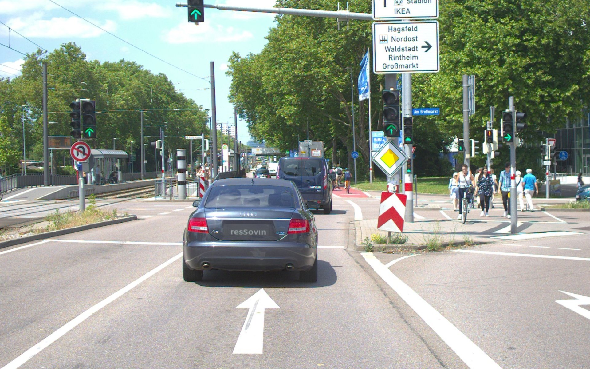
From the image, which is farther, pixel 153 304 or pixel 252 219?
pixel 252 219

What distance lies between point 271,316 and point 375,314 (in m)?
1.12

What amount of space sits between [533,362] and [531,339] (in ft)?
4.20

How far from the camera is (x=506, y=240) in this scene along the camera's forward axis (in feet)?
79.9

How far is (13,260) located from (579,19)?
175 ft

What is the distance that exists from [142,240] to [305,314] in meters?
11.5

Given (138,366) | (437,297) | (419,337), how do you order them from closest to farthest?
(138,366), (419,337), (437,297)

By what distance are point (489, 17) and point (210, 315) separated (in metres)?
56.6

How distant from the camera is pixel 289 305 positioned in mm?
11767

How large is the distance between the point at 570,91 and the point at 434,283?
2081 inches

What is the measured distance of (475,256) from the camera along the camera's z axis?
19.7m

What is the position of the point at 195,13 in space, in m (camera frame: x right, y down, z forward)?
(-2.32, -3.97, 25.14)

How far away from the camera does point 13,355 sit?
8540 millimetres

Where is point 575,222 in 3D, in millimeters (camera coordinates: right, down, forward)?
(8960, 1325, 33416)

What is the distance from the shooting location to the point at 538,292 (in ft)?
44.7

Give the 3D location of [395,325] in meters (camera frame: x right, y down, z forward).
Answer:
(1.01, 1.43, 10.48)

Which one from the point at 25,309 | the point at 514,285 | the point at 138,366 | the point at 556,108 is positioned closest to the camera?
the point at 138,366

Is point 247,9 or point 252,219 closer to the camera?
point 252,219

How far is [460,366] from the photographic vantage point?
320 inches

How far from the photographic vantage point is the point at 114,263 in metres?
17.0

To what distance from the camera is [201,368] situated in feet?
26.5

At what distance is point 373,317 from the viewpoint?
11.0 metres

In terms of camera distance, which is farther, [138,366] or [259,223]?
[259,223]
